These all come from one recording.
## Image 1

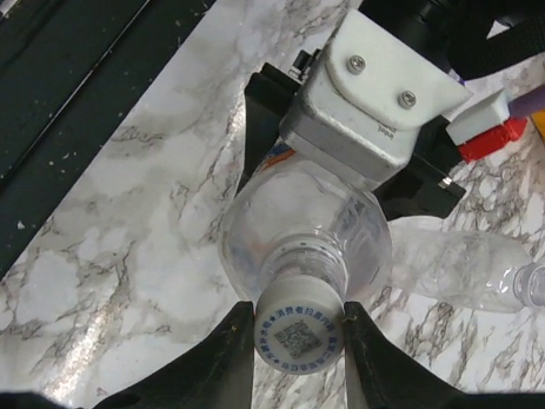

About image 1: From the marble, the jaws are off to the right as seen in the photo.
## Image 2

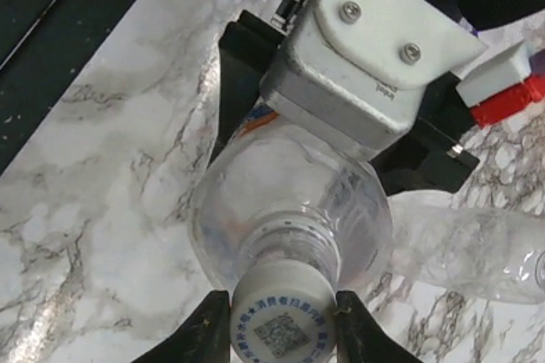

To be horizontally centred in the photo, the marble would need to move right.
